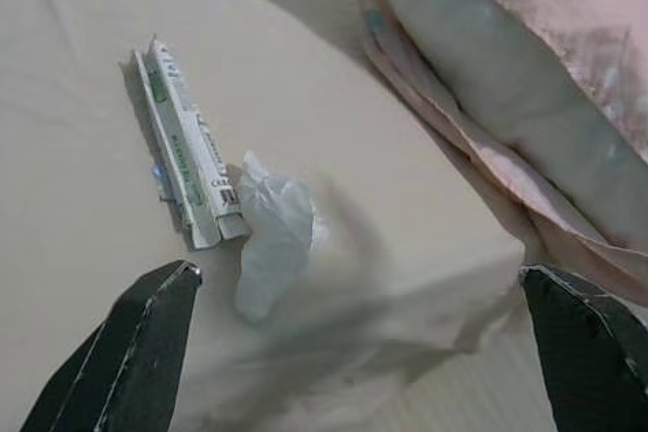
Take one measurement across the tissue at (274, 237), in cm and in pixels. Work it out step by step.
True size ≈ 4.0 cm
Opposite edges: (249, 237), (315, 238)
Size in the image = √((315 - 249)² + (238 - 237)²) = 66 px
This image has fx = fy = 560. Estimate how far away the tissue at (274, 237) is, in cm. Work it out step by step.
Depth = focal length × true size / size in the image = 560 × 4.0 / 66 = 33.9 cm
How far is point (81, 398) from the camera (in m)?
0.072
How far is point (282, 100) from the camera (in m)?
0.430
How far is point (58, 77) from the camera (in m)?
0.349
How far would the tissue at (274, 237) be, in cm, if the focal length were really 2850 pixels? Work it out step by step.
Depth = focal length × true size / size in the image = 2850 × 4.0 / 66 = 172.7 cm
